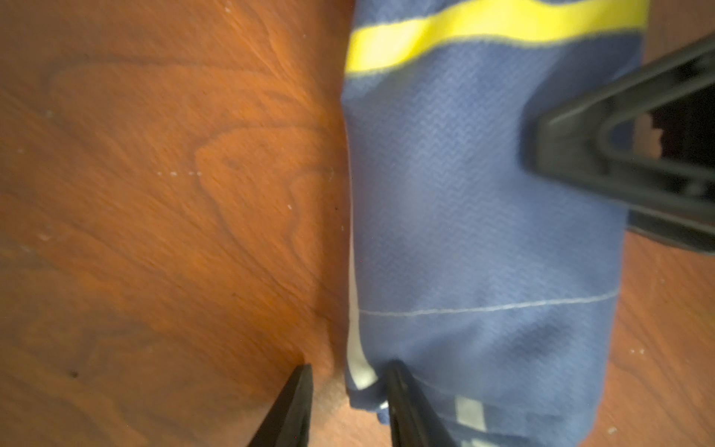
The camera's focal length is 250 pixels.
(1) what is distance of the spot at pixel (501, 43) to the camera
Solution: It's 0.070 meters away.
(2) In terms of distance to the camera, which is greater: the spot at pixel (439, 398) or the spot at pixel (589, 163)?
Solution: The spot at pixel (439, 398) is further.
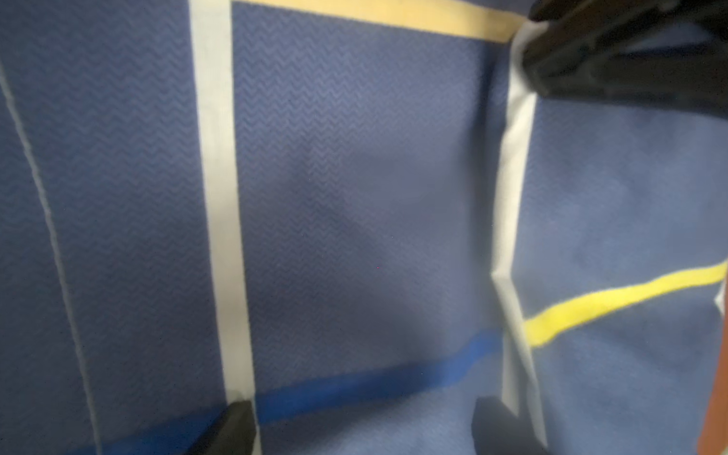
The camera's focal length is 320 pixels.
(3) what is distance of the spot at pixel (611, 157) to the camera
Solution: It's 0.110 meters away.
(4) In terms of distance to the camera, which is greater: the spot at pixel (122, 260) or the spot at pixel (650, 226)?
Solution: The spot at pixel (650, 226) is further.
